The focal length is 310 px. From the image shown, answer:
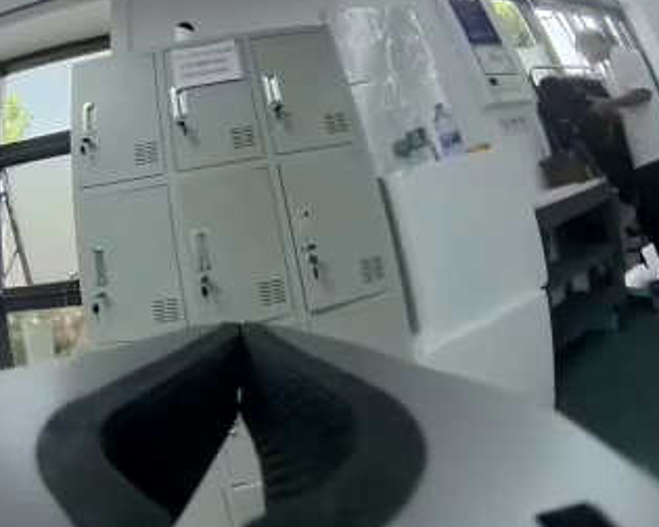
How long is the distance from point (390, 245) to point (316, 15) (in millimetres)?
1281

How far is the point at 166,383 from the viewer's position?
0.218 ft

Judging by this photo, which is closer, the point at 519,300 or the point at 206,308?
the point at 206,308

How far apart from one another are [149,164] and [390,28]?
3.390 feet

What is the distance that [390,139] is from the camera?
985mm

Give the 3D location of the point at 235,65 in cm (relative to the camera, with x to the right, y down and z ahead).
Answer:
(-26.9, -60.2, 80.9)

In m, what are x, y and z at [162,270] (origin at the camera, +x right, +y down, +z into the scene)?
(-0.440, 0.038, 0.782)

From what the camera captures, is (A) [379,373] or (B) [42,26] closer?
(A) [379,373]

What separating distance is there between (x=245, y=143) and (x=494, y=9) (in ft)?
6.900

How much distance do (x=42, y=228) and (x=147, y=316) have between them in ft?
3.808

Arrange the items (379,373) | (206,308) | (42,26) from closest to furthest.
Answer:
(379,373) → (206,308) → (42,26)

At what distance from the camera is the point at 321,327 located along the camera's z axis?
90.9cm

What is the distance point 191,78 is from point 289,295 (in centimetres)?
71.2

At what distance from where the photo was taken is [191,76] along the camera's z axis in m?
0.770

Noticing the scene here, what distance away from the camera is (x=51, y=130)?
3.932 ft

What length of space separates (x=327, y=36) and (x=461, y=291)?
3.001 feet

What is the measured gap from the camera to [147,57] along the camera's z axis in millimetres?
723

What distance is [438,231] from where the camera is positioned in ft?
3.102

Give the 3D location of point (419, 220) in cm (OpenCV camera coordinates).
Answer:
(25.9, -11.5, 92.7)

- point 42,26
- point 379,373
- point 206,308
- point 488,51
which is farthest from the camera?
point 488,51

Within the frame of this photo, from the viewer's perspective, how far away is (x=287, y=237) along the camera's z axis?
2.871ft

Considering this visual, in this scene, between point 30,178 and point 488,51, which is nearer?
point 30,178

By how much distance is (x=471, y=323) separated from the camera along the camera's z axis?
99.1cm
